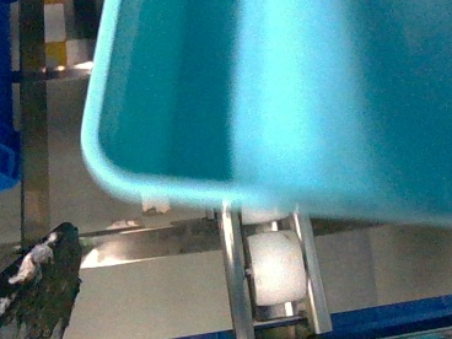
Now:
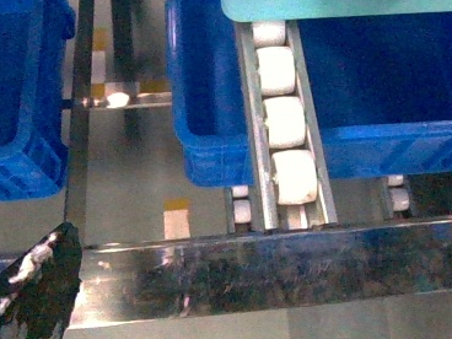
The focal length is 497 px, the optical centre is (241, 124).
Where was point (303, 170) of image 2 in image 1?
[288, 265]
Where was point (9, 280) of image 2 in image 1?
on the gripper
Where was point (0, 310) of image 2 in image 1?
on the gripper
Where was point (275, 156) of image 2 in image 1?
[251, 244]
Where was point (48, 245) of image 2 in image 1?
on the gripper
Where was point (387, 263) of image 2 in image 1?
out of view
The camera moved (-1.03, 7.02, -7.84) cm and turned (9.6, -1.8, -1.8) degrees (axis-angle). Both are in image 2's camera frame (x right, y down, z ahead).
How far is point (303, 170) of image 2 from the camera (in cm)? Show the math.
Same point in image 1: (288, 265)
Lens distortion: small
Corrected for the turn = (288, 265) rotated by (-9.6, 1.8, 1.8) degrees = (301, 363)
Shift in y = 363 - 170 = 193 px
Pixels from centre = 363 - 124 = 239 px
Depth = (focal length * move down - pixels from centre * move ahead) / shift = (497 * 7.02 - 239 * (-7.84)) / 193 = (3488.94 - (-1873.76)) / 193 = 5362.7 / 193 = 27.8 cm
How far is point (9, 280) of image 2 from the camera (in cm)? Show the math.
Same point in image 1: it moves with the camera, so can't triangulate
Depth: about 7.7 cm
